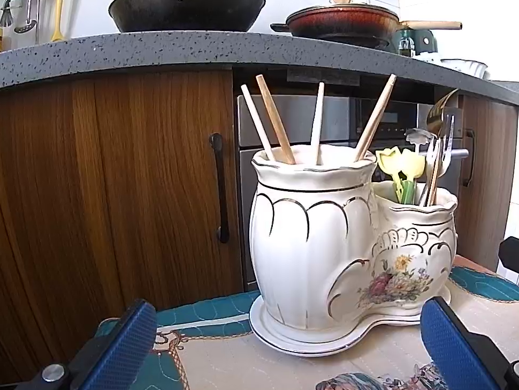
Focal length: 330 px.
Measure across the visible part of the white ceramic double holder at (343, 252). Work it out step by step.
Actual span ≈ 14.8 cm
Opposite edges: (350, 346), (354, 149)
Apparent span = sqrt((354 - 350)^2 + (346 - 149)^2) = 197 px
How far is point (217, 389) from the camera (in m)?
0.21
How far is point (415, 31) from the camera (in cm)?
104.2
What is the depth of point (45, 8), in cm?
59.9
